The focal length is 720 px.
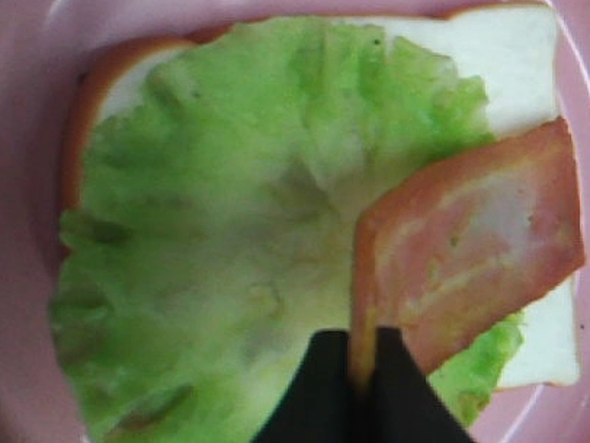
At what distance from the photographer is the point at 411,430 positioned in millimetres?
85

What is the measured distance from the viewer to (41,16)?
0.15m

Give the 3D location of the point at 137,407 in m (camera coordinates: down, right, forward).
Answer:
(0.036, -0.030, 0.144)

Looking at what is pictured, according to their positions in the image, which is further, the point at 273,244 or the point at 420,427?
the point at 273,244

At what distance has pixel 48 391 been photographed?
0.505ft

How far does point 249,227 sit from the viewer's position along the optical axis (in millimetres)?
150

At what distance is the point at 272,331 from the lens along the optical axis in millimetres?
155

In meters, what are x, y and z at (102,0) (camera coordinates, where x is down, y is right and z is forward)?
(-0.047, -0.041, 0.154)

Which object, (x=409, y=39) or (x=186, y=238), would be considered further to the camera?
(x=409, y=39)

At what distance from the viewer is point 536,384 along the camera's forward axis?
0.22 m

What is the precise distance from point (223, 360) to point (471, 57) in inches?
3.76

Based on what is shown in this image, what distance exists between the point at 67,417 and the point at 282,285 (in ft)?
0.17

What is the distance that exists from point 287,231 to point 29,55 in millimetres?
62

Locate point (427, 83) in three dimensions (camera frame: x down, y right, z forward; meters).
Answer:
(-0.032, 0.031, 0.166)

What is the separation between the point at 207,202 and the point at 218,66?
0.03 m

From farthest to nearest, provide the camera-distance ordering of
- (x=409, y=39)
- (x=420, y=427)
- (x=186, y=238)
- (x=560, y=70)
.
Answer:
(x=560, y=70) > (x=409, y=39) > (x=186, y=238) > (x=420, y=427)

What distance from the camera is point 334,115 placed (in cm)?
15.8

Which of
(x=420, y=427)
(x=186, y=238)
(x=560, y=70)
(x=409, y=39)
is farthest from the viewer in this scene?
(x=560, y=70)

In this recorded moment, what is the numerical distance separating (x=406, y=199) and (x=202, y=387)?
5.6 centimetres

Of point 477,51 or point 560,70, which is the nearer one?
point 477,51

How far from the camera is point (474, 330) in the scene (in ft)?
0.52

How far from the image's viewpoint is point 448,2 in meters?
0.19

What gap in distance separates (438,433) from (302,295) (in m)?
0.07
